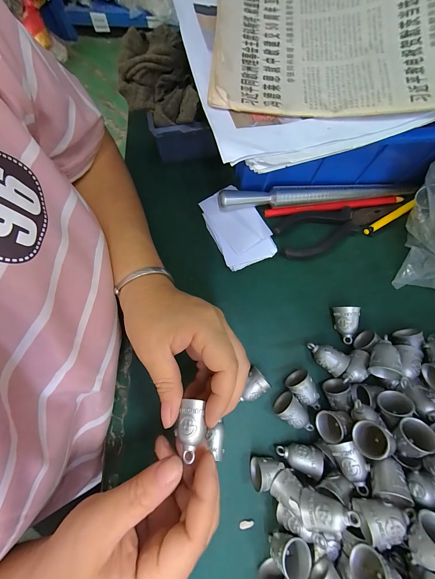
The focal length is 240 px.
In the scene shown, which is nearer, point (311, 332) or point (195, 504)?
point (195, 504)

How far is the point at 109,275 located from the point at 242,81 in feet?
0.674

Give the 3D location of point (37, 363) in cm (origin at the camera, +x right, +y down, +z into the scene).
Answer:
(-11.9, 4.9, 15.9)

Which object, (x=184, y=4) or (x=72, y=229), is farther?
(x=184, y=4)

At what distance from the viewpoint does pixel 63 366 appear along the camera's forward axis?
0.170 meters

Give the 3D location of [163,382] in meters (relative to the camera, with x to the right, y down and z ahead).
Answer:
(-0.039, 0.067, 0.174)

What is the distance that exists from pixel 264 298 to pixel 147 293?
13.4 centimetres

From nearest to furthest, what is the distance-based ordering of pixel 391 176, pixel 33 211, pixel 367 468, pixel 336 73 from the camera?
pixel 33 211
pixel 367 468
pixel 336 73
pixel 391 176

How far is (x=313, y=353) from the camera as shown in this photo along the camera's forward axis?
245 mm

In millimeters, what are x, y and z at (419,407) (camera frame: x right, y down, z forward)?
(171, 100, 210)

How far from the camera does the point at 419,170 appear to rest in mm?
277

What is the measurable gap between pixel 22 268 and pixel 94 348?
0.258 feet

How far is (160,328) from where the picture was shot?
0.174 metres

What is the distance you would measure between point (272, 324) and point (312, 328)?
0.140 ft

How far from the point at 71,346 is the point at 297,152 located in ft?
0.760

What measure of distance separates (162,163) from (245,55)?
13.6 centimetres

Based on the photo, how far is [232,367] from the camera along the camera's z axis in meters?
0.165

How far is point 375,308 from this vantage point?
0.887 feet

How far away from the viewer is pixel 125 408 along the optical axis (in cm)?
23.4

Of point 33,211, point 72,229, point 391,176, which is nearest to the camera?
point 33,211

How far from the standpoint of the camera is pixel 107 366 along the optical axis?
200mm

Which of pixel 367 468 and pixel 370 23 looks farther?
pixel 370 23

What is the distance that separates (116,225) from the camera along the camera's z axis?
0.211 m
